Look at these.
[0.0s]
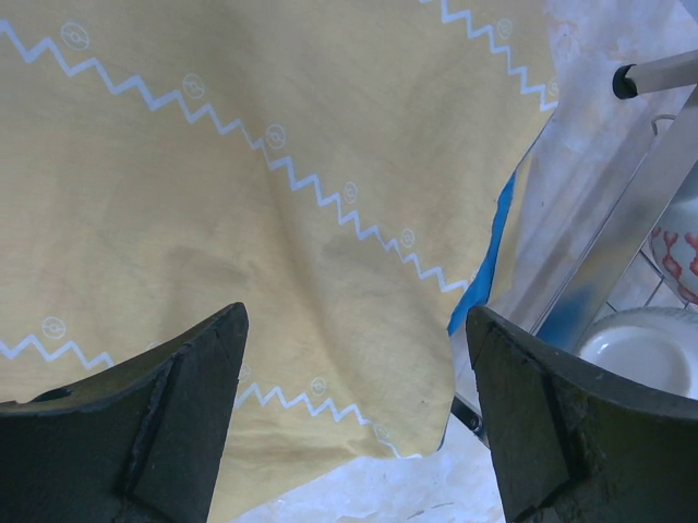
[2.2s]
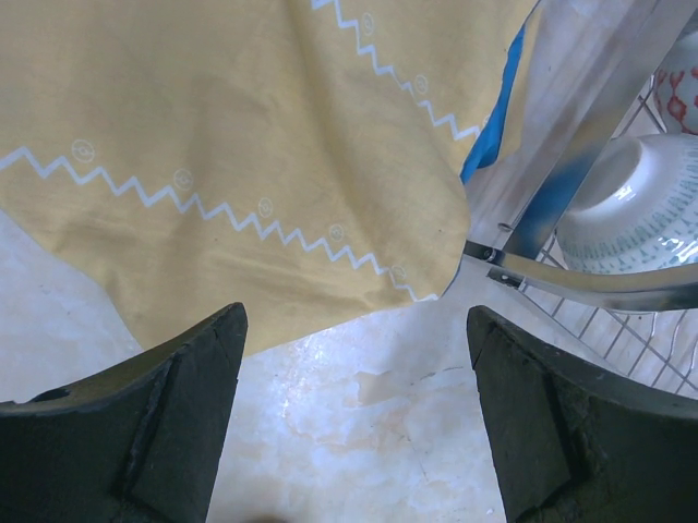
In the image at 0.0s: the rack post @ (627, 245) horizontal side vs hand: right
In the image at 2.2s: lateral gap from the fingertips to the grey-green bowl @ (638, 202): right by 6 inches
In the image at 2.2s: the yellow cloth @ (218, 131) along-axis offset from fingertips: 5 inches
